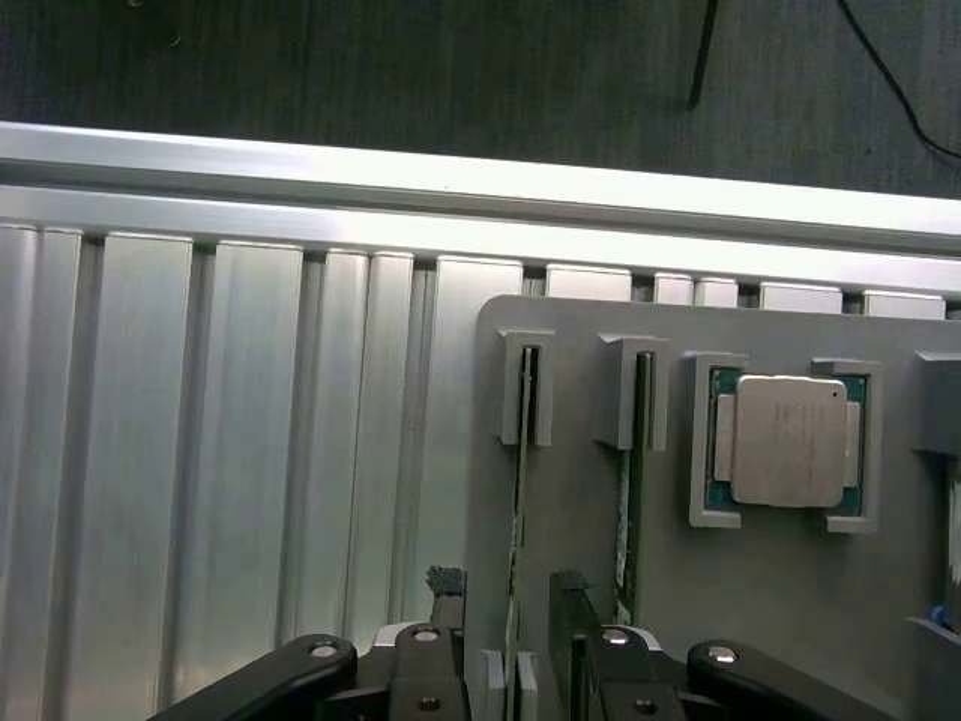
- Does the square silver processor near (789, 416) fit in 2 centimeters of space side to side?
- No
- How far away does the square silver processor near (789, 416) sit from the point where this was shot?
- The square silver processor near (789, 416) sits about 19.4 centimeters away.
